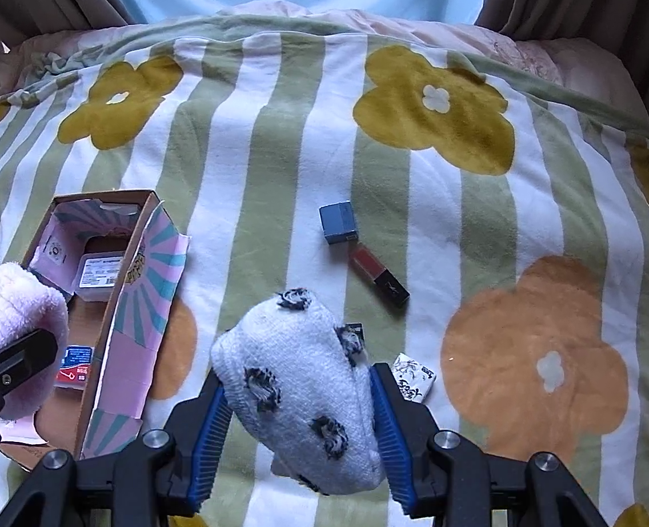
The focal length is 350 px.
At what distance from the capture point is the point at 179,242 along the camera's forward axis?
39.6cm

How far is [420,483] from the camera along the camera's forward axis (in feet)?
0.209

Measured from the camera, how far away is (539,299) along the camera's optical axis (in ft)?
1.183

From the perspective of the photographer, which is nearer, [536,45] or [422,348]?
[422,348]

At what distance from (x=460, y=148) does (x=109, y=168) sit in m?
0.517

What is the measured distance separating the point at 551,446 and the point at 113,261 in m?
0.555

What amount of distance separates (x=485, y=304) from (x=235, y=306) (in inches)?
11.27

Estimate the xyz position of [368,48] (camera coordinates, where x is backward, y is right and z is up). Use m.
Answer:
(-0.516, 0.080, 0.367)

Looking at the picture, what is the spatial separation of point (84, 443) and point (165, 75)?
612 millimetres

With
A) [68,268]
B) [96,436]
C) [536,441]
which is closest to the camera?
[96,436]

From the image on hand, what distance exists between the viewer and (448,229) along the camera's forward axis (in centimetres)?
39.5

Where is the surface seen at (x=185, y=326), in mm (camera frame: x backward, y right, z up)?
(-370, -157, -70)

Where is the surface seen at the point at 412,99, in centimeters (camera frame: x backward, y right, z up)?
(-46.4, 13.2, 24.1)

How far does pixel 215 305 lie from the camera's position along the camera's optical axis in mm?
384

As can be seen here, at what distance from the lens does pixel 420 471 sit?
67 millimetres

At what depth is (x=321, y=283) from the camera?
39.5cm

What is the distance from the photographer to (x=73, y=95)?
564 mm

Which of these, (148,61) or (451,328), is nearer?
(451,328)

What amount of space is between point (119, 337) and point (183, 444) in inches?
10.55

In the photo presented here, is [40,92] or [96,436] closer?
[96,436]

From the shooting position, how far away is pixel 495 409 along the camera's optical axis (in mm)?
319

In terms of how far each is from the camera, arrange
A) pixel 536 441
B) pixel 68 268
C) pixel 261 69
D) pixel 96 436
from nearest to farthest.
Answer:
pixel 96 436 → pixel 536 441 → pixel 68 268 → pixel 261 69

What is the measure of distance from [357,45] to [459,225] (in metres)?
0.369
